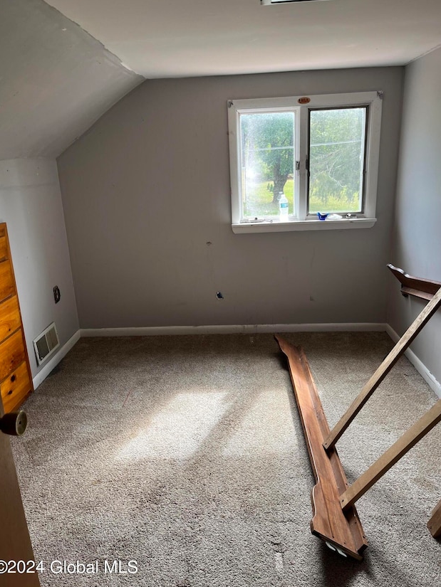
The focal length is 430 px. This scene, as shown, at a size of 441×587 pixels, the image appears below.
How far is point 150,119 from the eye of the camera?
321 centimetres

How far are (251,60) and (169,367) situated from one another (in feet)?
6.86

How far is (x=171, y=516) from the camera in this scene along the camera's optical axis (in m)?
1.80

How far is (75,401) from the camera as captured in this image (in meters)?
2.72

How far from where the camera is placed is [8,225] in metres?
2.67

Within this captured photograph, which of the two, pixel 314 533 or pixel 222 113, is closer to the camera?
pixel 314 533

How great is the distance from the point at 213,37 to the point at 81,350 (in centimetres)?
245

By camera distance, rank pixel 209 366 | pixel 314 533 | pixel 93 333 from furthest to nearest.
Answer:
pixel 93 333, pixel 209 366, pixel 314 533

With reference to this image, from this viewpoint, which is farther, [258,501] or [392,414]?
[392,414]

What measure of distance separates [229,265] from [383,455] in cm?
215

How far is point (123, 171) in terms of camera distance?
3.32 meters

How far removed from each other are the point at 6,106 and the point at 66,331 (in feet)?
6.08

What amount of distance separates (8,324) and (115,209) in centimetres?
125

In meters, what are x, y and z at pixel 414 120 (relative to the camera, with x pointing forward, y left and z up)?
(2.87, -1.30, 1.16)

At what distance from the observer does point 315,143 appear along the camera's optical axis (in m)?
3.23

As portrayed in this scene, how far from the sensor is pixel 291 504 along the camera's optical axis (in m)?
1.84

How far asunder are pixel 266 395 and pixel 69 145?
2.35 m

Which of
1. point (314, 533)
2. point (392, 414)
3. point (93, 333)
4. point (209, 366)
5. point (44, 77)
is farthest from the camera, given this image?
point (93, 333)

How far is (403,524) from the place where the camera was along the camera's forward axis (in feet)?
5.63

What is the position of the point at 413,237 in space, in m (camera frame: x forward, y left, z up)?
(2.93, -1.32, 0.38)

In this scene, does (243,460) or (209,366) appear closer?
(243,460)

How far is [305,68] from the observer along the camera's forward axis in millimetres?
2974

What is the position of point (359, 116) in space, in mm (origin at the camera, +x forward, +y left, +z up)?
(3170, -1027, 1312)
